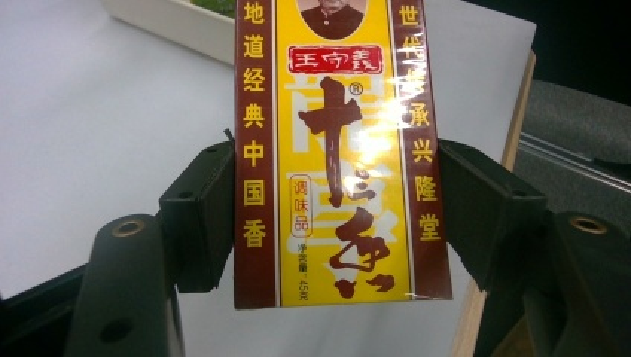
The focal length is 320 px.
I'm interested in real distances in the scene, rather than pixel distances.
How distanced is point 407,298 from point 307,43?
0.232ft

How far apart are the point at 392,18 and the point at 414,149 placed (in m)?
0.039

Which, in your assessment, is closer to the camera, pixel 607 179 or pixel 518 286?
pixel 518 286

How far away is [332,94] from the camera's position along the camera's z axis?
0.279 ft

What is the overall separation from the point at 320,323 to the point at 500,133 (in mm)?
192

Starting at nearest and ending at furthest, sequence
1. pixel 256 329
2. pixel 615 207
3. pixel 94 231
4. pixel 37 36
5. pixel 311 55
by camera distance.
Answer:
pixel 311 55 → pixel 256 329 → pixel 94 231 → pixel 37 36 → pixel 615 207

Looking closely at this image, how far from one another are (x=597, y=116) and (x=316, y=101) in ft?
5.636

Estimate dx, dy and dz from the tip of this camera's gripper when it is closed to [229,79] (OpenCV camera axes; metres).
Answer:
(-0.074, -0.076, 0.153)

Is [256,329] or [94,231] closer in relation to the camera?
[256,329]

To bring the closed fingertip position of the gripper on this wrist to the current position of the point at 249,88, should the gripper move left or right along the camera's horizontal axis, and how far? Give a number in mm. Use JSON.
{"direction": "left", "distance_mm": 22}

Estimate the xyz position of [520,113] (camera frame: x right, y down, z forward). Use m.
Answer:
(0.170, -0.054, 0.267)

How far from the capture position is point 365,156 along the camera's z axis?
0.271ft

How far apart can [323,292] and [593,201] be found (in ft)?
4.428

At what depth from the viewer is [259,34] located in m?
0.086

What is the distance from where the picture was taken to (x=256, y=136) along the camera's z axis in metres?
0.081

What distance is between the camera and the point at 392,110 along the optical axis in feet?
0.281

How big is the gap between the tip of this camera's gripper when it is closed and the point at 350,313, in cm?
9.3

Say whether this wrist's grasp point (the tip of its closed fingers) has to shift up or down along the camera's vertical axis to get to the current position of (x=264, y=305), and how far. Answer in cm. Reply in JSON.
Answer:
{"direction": "down", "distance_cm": 3.4}

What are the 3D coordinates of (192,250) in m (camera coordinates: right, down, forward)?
(-0.024, 0.014, 0.064)

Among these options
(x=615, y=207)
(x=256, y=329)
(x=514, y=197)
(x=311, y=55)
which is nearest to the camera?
(x=514, y=197)

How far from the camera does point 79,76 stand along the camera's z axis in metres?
0.255

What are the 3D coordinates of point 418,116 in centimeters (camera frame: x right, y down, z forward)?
(2.8, -1.7, 8.6)

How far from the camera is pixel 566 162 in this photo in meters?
1.158

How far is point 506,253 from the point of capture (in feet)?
0.214

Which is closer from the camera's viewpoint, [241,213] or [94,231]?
[241,213]

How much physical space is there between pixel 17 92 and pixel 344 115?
283 millimetres

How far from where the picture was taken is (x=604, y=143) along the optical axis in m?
1.237
